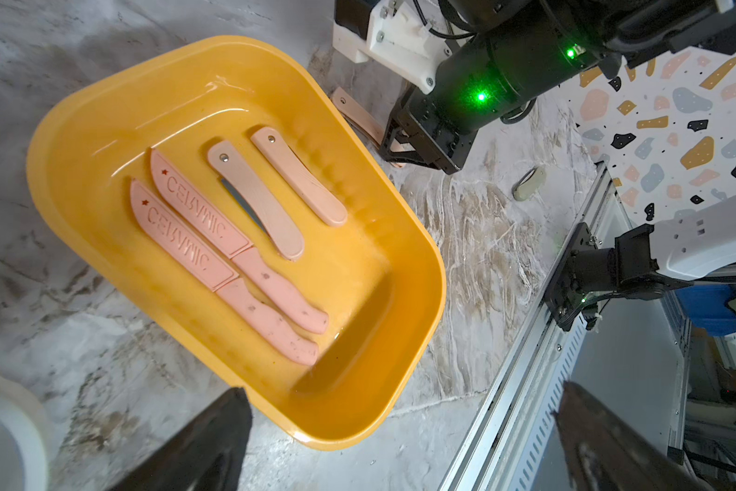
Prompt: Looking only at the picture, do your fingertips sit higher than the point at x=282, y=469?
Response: yes

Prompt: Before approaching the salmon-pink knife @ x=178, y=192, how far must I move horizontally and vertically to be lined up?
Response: left by 153 millimeters, up by 10 millimeters

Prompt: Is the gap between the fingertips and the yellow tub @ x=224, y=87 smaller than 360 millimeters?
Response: yes

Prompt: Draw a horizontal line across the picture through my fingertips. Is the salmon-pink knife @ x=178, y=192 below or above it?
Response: above

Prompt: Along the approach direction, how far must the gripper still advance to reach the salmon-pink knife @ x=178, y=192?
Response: about 137 millimeters

